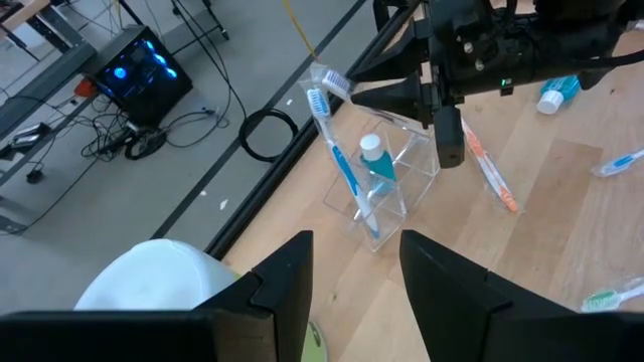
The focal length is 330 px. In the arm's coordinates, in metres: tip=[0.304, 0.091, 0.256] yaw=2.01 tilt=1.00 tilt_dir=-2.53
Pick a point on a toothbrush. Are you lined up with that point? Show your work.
Toothbrush: pixel (620, 164)
Spot straight below the gripper: (408, 358)
Error right in the image ≈ 0.245 m
Error up in the image ≈ 0.167 m
Image right, in the arm's axes = (cos(yaw), sin(yaw)) = (cos(2.01), sin(2.01)) = (-0.425, 0.905)
Image up, in the arm's axes = (-sin(yaw), cos(yaw)) = (-0.905, -0.425)
Move = error right · image right + error up · image up = 0.245 · (-0.425, 0.905) + 0.167 · (-0.905, -0.425) = (-0.255, 0.151) m
Target = tip + move = (0.304, 0.091) + (-0.255, 0.151) = (0.049, 0.242) m
Distance to move = √((-0.255)² + 0.151²) = 0.296 m
Lined up (within 0.02 m)? 0.296 ≥ 0.02, so no
